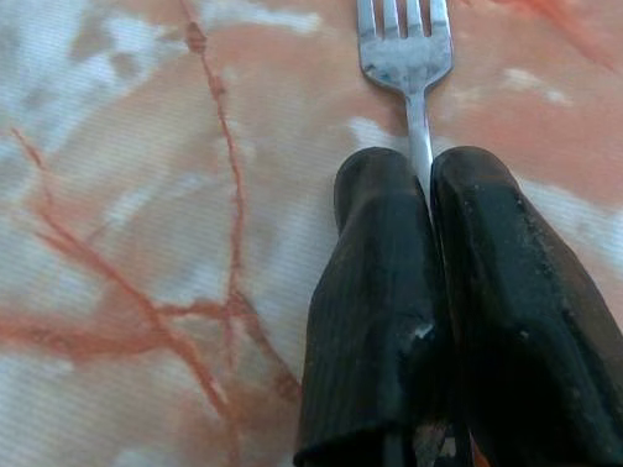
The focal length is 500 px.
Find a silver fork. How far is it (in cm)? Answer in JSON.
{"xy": [407, 64], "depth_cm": 12.5}
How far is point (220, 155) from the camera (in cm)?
11.4
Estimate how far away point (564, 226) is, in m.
0.100
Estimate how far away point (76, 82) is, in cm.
13.1
